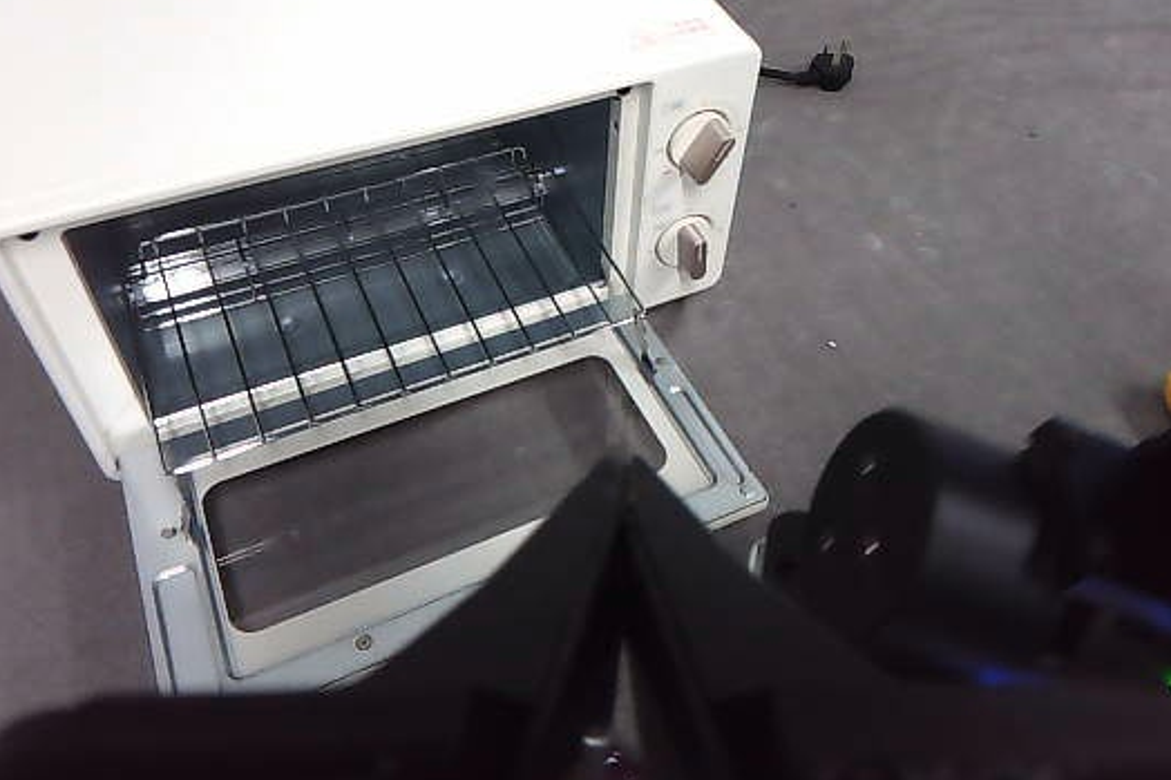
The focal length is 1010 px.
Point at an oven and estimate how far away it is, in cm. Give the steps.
Location: (334, 16)
Opposite edges: (31, 347), (729, 239)
Size in pixels = sqrt((729 - 31)^2 + (347 - 239)^2) = 706 px
Physical size: about 36.4 cm
Distance from the camera = focal length * physical size / size in pixels = 1010 * 36.4 / 706 = 52.1 cm
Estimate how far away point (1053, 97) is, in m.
0.85
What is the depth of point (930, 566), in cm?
24.9
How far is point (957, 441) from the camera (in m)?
0.27
